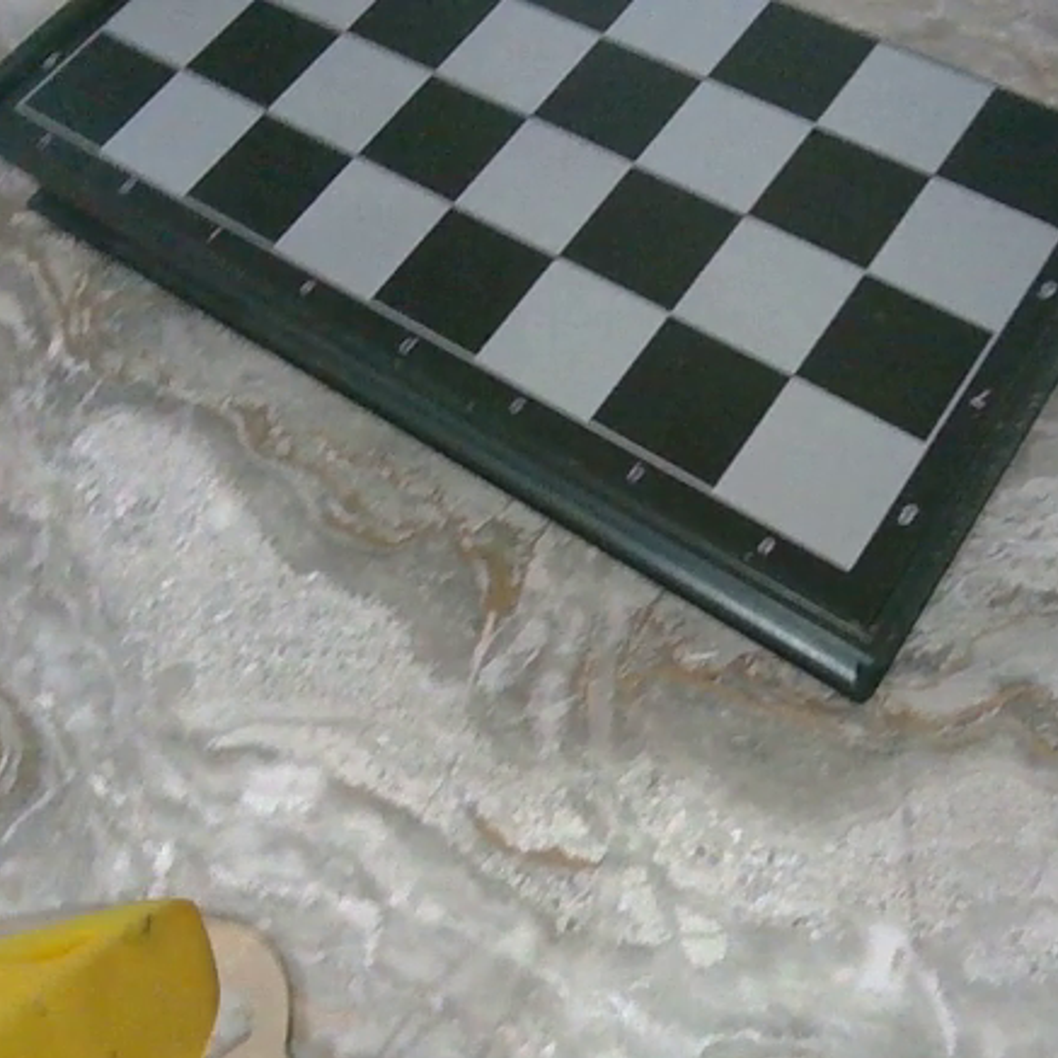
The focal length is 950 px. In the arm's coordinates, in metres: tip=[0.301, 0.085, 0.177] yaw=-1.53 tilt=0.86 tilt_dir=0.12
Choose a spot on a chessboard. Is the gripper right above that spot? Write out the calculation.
Chessboard: at (594, 267)
Spot straight below the gripper: (740, 973)
Offset right in the image ≈ -0.032 m
Offset up in the image ≈ 0.188 m
Image right, in the arm's axes = (cos(yaw), sin(yaw)) = (cos(-1.53), sin(-1.53)) = (0.041, -0.999)
Image up, in the arm's axes = (-sin(yaw), cos(yaw)) = (0.999, 0.041)
Move = offset right × image right + offset up × image up = -0.032 × (0.041, -0.999) + 0.188 × (0.999, 0.041) = (0.186, 0.040) m
New position = tip + move = (0.301, 0.085) + (0.186, 0.040) = (0.487, 0.125) m
Distance to move = √(0.186² + 0.040²) = 0.190 m
Lined up (within 0.02 m)? 0.190 ≥ 0.02, so no
